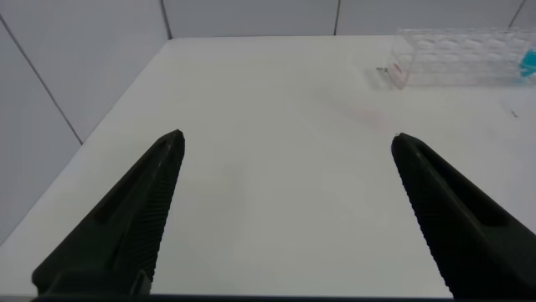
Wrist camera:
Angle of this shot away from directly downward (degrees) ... 47
